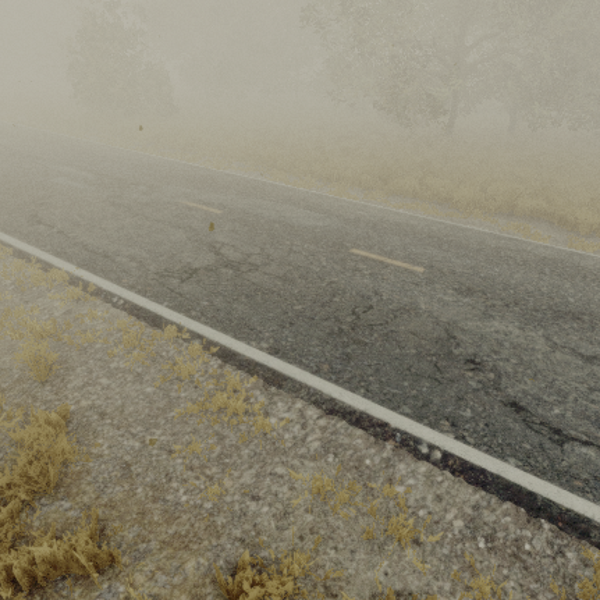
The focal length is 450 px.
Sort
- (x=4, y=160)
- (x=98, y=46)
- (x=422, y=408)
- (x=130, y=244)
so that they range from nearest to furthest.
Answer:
(x=422, y=408) → (x=130, y=244) → (x=4, y=160) → (x=98, y=46)

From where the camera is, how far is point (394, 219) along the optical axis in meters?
10.7

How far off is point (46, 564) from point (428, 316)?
5.08 meters

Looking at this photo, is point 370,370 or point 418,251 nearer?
point 370,370

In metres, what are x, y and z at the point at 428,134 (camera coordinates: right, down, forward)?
(7.41, -9.46, 24.97)

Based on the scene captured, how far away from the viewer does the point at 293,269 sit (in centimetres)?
773

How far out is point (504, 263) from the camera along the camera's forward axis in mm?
8287

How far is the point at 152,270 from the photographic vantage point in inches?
301

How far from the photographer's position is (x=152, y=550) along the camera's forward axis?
3.56 metres

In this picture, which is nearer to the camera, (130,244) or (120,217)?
(130,244)

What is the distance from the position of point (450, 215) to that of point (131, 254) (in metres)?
8.21

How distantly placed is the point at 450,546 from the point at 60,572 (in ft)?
9.79

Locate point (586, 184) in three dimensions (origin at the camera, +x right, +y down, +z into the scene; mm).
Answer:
(10034, -4027, 14857)

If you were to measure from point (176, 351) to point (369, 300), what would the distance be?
2.91 m

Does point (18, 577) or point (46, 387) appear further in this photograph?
point (46, 387)

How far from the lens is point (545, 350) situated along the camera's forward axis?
18.6 feet

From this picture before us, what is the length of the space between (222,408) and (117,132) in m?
20.1

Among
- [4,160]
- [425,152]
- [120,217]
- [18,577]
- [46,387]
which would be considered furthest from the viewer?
[425,152]

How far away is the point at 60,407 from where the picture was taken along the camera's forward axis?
4652 mm

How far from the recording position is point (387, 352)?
222 inches

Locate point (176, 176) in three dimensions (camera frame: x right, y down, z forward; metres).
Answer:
(-3.62, -3.69, 13.52)

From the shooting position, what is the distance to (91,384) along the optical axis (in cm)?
532
